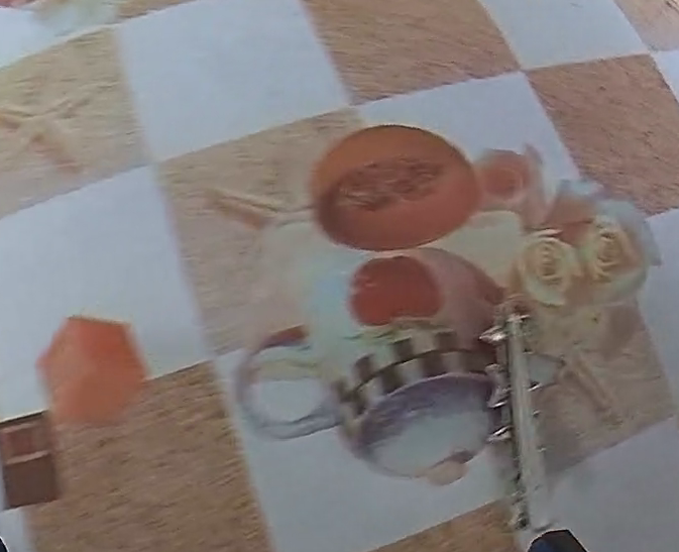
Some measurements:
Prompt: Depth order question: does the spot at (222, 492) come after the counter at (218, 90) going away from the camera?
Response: no

